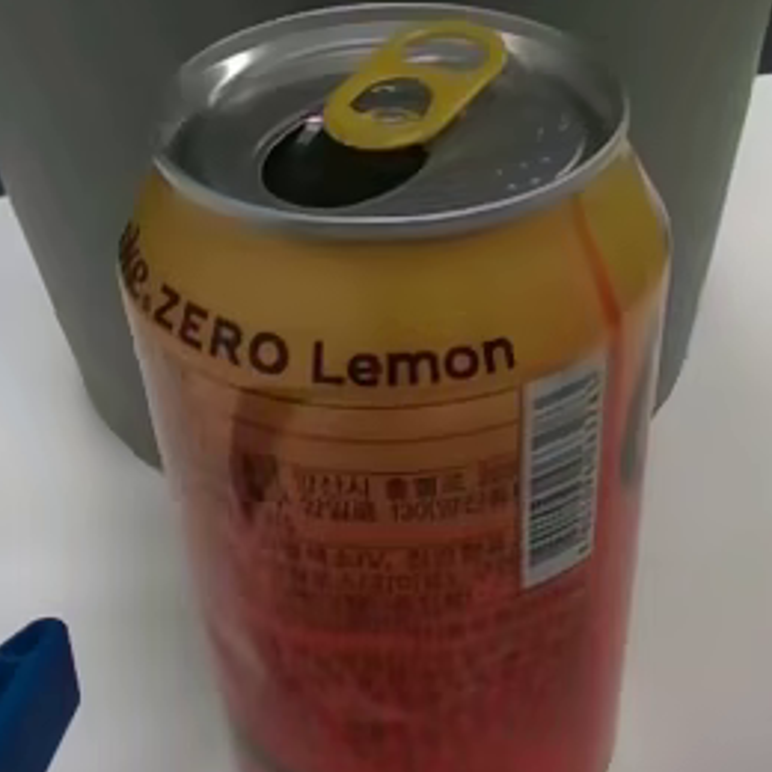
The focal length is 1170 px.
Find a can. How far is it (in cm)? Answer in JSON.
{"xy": [396, 354], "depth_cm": 11.7}
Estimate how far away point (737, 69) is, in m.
0.228
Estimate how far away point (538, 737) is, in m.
0.163
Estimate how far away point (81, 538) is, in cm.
24.1
